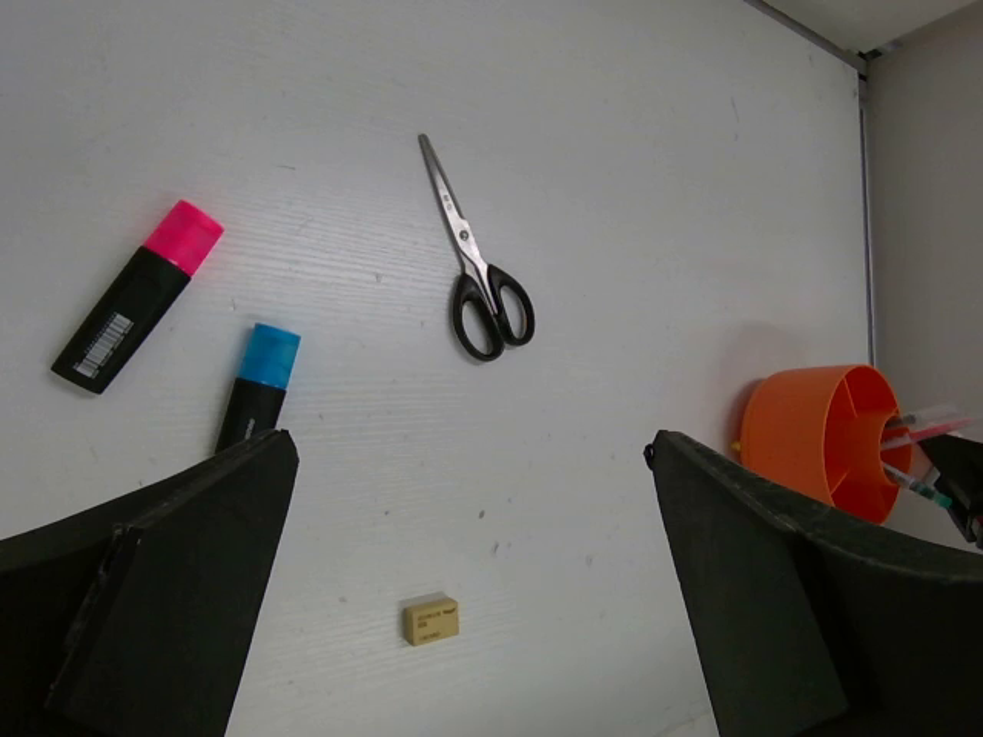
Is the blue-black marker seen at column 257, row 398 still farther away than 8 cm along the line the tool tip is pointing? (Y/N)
Y
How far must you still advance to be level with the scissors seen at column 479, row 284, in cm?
23 cm
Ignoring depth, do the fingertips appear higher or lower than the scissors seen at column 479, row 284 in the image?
Lower
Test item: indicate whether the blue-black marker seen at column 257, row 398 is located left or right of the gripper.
Left
